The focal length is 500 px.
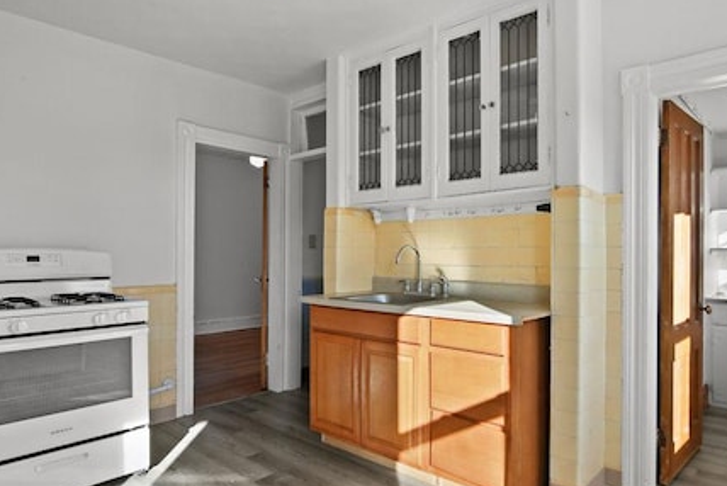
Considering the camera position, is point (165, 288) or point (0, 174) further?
point (165, 288)

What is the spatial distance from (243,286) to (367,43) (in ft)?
15.6

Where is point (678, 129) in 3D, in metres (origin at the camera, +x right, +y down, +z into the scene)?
(1.78, -0.64, 2.68)

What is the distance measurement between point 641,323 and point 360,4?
236 centimetres

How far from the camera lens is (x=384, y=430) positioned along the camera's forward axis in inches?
109

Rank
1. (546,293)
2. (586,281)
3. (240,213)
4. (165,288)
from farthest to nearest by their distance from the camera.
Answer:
1. (240,213)
2. (165,288)
3. (546,293)
4. (586,281)

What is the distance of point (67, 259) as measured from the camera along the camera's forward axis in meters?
3.34

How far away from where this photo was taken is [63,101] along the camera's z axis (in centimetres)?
359

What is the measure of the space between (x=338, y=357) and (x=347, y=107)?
177 centimetres

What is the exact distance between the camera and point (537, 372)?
2.45 m

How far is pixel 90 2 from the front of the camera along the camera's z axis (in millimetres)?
3218

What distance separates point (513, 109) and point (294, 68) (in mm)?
1984

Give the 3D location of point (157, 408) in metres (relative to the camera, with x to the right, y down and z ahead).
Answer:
(-1.51, 1.24, 3.84)

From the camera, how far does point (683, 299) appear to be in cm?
270

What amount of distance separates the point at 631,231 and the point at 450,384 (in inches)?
48.4

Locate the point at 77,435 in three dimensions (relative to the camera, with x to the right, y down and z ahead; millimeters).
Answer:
(-1442, 994, 2690)

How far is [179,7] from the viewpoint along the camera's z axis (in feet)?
10.5

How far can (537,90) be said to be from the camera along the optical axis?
261 centimetres

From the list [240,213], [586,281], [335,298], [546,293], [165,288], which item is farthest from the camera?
[240,213]

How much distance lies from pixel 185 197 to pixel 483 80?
2.43 metres

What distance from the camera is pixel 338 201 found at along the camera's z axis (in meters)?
3.70

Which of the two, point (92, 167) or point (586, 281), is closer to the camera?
point (586, 281)
